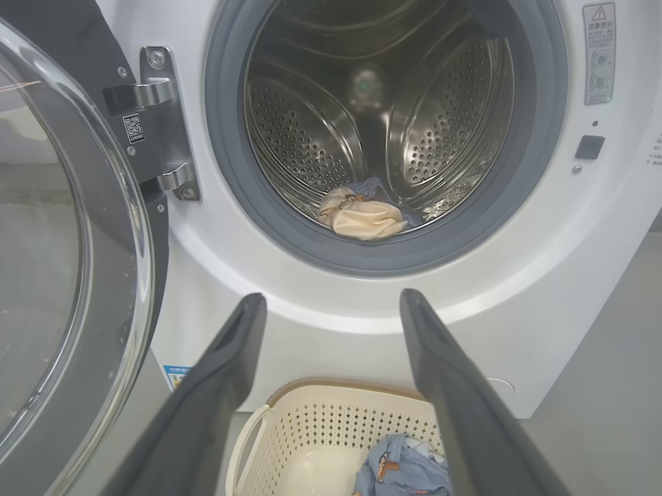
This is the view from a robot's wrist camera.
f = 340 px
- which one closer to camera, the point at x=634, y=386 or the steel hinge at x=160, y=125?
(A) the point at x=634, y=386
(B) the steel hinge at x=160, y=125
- B
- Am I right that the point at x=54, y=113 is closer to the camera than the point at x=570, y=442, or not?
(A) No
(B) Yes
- B
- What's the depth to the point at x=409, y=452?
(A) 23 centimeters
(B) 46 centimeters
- B
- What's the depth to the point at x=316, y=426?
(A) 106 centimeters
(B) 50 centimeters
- B
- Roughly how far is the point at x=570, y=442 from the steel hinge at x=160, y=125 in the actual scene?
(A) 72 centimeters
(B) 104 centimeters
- A
